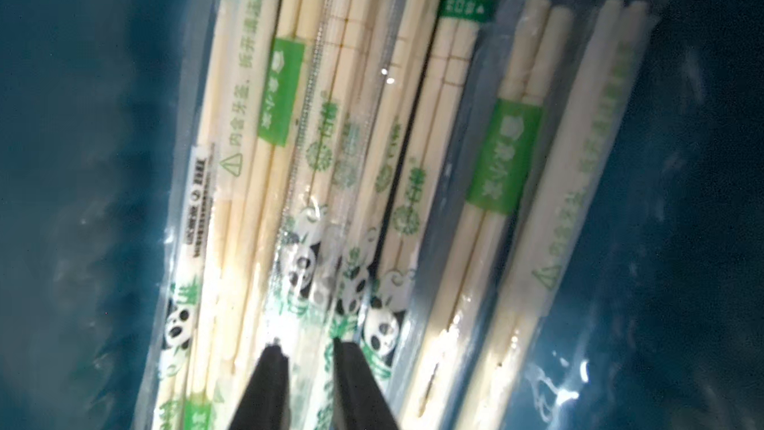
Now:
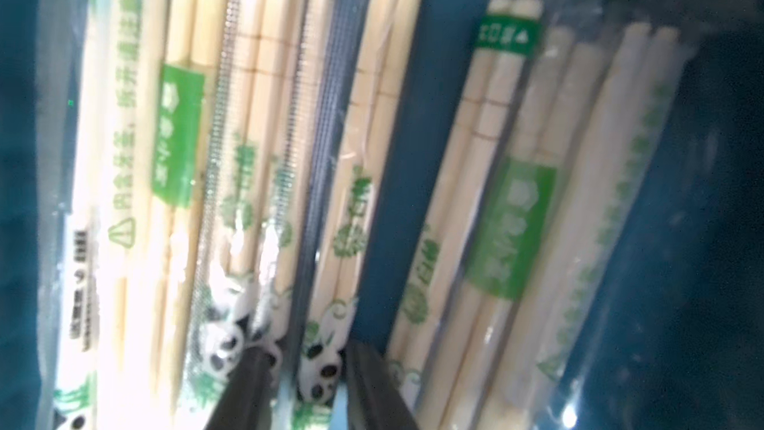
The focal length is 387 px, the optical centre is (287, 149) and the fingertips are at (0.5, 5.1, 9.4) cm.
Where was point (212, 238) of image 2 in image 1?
[299, 173]
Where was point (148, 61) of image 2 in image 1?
[263, 34]
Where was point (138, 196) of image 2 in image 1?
[246, 137]
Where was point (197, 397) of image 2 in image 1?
[277, 304]
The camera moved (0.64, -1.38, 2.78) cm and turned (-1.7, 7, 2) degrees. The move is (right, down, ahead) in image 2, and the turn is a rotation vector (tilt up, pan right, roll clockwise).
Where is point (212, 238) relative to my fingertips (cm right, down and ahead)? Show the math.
Same point in image 1: (299, 173)
Lens distortion: small
With the camera's turn undone = (299, 173) rotated by (1.7, -7, -2) degrees = (252, 162)
Disparity in y = 162 - 238 = -76 px
Pixels from centre = 162 - 149 = 13 px
Depth = (focal length * move down - pixels from centre * move ahead) / disparity = (387 * (-1.38) - 13 * 2.78) / (-76) = (-534.06 - 36.14) / (-76) = -570.2 / (-76) = 7.5 cm
Right of the camera = (x - centre x) * depth / focal length = (212 - 287) * 7.5 / 387 = -1.5 cm
Down from the camera = (y - centre y) * depth / focal length = (238 - 149) * 7.5 / 387 = 1.7 cm
Offset = (right, down, depth) - fingertips = (-1.5, 1.7, 7.5) - (0.5, 5.1, 9.4) = (-2.0, -3.4, -1.9) cm
If I closed now, would that point be between the fingertips? no
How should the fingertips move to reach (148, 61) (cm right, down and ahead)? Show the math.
Same point in image 1: (263, 34)
Lens distortion: small
With the camera's turn undone = (263, 34) rotated by (1.7, -7, -2) degrees = (210, 21)
Disparity in x = 210 - 148 = 62 px
Pixels from centre = 210 - 287 = -77 px
Depth = (focal length * move right - pixels from centre * move ahead) / disparity = (387 * 0.64 - (-77) * 2.78) / 62 = (247.68 - (-214.06)) / 62 = 461.74 / 62 = 7.4 cm
Right of the camera = (x - centre x) * depth / focal length = (148 - 287) * 7.4 / 387 = -2.7 cm
Down from the camera = (y - centre y) * depth / focal length = (61 - 149) * 7.4 / 387 = -1.7 cm
Offset = (right, down, depth) - fingertips = (-2.7, -1.7, 7.4) - (0.5, 5.1, 9.4) = (-3.2, -6.8, -2.0) cm
If I closed now, would that point be between the fingertips? no
